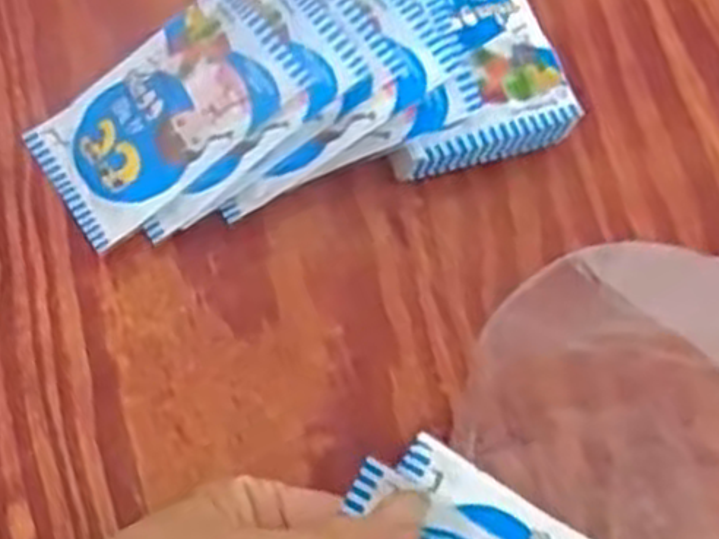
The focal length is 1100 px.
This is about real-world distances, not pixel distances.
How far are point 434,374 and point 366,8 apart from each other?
0.474 ft

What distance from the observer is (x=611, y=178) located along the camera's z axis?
1.529 feet

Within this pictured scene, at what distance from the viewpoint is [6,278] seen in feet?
1.33

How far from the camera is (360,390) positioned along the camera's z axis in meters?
0.41

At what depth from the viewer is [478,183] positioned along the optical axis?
0.46m

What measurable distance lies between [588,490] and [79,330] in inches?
7.63

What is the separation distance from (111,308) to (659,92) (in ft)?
0.80

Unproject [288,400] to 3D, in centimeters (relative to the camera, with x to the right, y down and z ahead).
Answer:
(-2.7, 4.9, 40.7)

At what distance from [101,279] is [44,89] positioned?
0.303 ft

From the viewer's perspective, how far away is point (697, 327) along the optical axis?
316 millimetres

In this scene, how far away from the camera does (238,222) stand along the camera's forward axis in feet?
1.40

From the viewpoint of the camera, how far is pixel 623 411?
419 mm

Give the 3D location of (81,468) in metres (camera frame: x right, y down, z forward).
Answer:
(-0.101, 0.073, 0.387)

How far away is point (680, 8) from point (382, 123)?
0.521 feet

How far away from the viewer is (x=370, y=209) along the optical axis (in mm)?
440

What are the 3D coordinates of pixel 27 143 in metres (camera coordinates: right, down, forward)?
(-0.134, -0.051, 0.431)

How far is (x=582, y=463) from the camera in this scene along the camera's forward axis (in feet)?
1.36
